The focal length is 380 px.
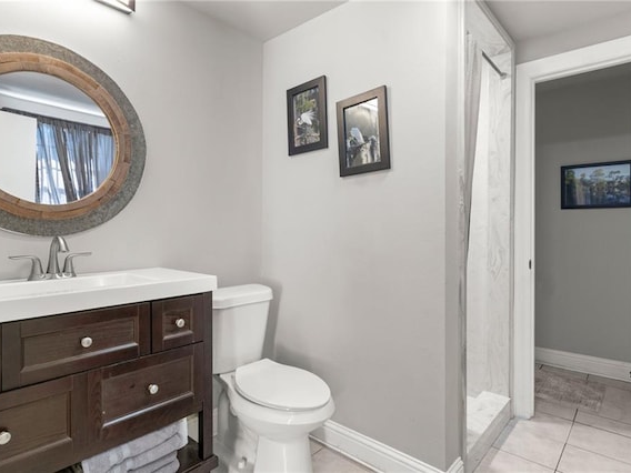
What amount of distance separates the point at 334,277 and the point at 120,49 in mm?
1535

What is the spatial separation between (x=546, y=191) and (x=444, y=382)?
2.43 metres

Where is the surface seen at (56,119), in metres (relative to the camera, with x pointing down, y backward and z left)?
(-0.50, -1.58, 1.12)

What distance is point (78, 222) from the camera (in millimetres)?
1619

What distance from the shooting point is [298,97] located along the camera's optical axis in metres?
2.18

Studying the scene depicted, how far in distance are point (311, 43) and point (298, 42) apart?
12cm

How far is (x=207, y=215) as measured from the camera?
212cm

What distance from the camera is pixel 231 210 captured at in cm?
224

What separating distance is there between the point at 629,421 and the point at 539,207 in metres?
1.70

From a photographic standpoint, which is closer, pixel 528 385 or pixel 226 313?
pixel 226 313

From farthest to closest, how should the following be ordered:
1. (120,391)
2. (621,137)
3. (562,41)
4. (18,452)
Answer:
(621,137) → (562,41) → (120,391) → (18,452)

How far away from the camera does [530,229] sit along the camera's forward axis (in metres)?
2.42

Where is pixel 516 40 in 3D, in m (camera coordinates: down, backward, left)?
(-1.24, -2.42, -1.27)

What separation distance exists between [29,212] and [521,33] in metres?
2.80

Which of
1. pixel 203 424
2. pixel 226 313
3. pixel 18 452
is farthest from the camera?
pixel 226 313

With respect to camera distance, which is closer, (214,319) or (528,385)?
(214,319)

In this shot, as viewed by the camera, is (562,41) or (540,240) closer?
(562,41)

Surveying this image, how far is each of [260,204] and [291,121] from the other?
553 millimetres

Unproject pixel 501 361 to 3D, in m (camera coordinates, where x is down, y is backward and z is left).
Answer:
(0.80, -2.44, -1.19)

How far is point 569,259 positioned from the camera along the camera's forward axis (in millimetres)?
3206

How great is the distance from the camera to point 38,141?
1.53 metres

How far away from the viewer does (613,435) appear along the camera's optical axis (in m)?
2.20

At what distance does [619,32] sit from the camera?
213 centimetres
